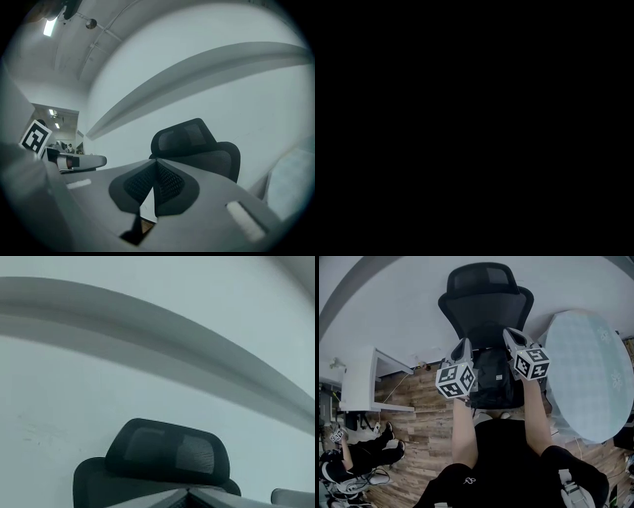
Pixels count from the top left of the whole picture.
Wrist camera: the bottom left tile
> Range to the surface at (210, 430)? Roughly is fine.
55 cm
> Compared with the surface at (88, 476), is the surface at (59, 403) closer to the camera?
no
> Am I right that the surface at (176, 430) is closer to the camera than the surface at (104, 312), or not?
yes
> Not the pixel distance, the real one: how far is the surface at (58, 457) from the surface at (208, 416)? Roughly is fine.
56 cm
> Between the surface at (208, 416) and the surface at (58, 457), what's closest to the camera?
the surface at (58, 457)
